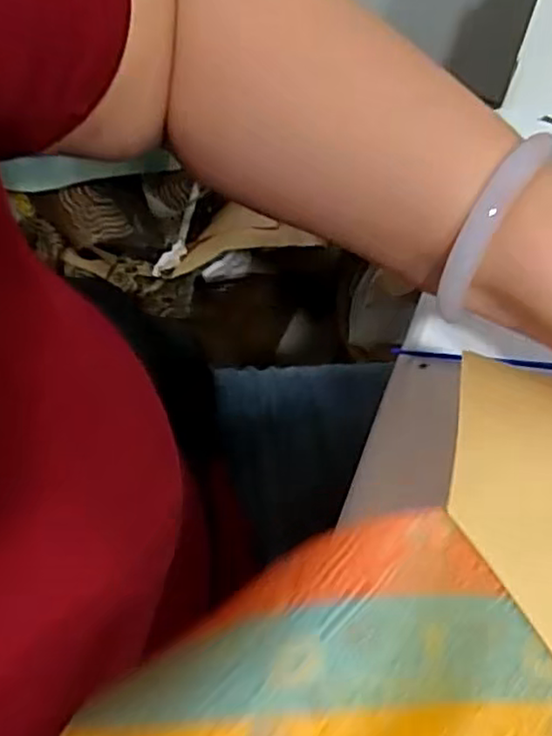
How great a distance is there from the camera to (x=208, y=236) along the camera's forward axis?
33.33 inches

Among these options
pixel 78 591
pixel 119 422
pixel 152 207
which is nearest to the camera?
pixel 78 591

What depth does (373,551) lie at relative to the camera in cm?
18.9

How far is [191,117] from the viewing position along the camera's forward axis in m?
0.32

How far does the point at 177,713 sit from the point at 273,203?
24.0 centimetres

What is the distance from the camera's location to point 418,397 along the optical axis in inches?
14.67

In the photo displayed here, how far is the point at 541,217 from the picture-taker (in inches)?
9.91

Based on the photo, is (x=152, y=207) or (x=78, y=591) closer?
(x=78, y=591)

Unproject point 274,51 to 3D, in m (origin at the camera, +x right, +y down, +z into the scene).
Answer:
(0.004, -0.116, 0.279)

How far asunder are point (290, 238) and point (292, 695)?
0.66 metres

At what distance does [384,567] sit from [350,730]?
0.156ft

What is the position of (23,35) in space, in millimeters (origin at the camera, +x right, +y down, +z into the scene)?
(-76, -103, 254)

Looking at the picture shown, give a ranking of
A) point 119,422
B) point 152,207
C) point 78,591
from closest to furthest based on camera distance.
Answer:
point 78,591 < point 119,422 < point 152,207

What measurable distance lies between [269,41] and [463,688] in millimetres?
244

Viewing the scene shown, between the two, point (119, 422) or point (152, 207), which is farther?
point (152, 207)

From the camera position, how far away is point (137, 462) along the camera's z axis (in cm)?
24.5

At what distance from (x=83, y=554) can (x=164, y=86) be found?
0.20 meters

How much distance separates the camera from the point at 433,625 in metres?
0.17

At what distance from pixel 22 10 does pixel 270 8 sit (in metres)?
0.09

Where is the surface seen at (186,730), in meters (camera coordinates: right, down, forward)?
(-0.021, 0.086, 0.150)

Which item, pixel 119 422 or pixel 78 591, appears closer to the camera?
pixel 78 591

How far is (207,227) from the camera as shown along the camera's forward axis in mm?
860

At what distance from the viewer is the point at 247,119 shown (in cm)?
30.1
